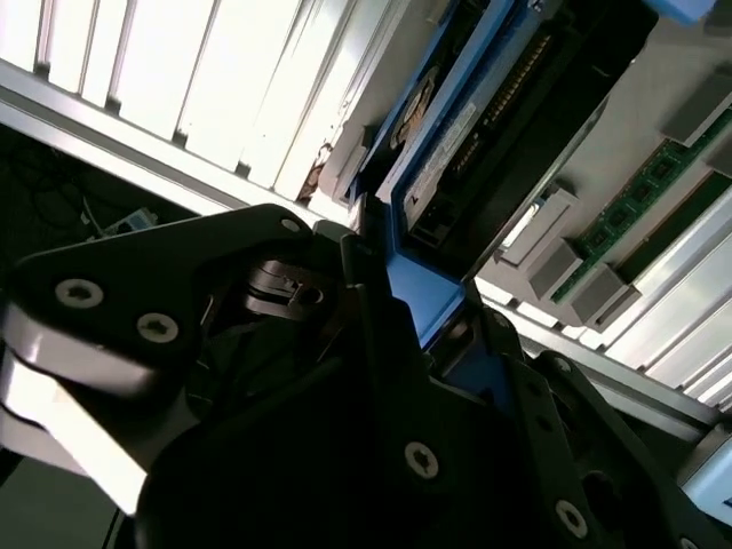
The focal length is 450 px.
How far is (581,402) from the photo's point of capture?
0.361 feet

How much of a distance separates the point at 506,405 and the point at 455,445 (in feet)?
0.057

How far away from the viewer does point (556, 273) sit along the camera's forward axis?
27.0 cm

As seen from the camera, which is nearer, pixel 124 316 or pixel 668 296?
pixel 124 316

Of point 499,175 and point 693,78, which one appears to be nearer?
point 499,175

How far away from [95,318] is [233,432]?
26mm

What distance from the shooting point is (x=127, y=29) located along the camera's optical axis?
0.776ft

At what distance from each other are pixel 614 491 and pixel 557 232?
7.84 inches

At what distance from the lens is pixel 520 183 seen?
0.120m

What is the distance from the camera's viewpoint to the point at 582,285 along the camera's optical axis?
28.8 cm

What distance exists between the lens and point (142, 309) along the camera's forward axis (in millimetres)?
70

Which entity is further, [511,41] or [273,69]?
[273,69]

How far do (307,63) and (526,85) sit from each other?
161 millimetres

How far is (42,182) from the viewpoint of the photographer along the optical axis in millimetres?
1169

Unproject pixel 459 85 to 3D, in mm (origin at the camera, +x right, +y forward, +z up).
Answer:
(28, 135, 56)

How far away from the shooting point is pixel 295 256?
10.9 centimetres

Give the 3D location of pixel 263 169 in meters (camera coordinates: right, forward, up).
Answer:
(-0.061, 0.273, 0.062)

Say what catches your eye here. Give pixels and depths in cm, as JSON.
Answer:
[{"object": "disk", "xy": [458, 149], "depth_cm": 12.4}]
